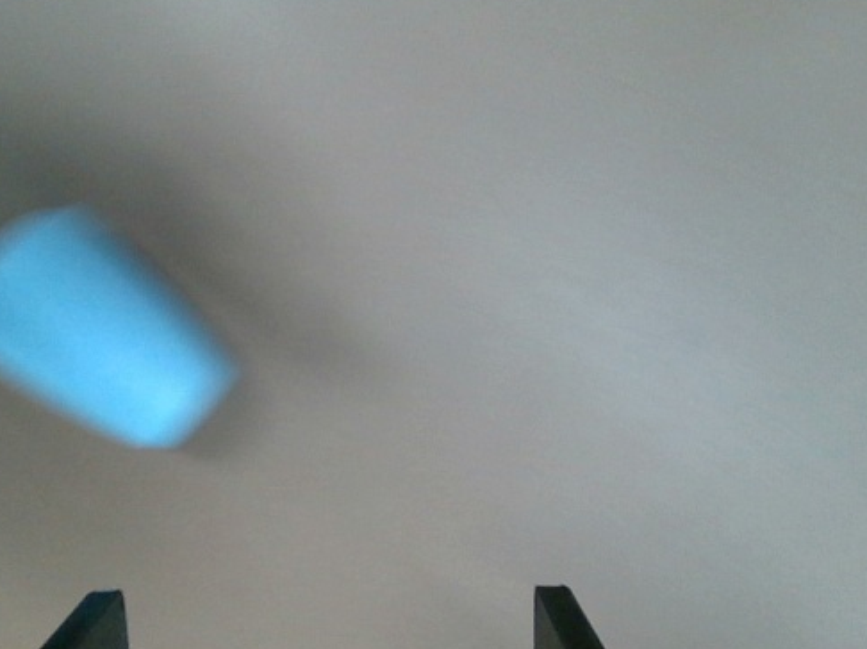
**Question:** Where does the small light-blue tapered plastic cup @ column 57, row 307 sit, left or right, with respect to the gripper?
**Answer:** left

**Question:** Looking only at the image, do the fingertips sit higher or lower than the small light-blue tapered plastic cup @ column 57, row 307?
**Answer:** lower

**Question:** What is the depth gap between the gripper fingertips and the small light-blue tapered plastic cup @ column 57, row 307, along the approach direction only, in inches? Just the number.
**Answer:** 5.2

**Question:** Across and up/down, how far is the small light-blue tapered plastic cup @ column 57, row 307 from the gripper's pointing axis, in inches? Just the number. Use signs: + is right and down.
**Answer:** [-4.8, -2.4]

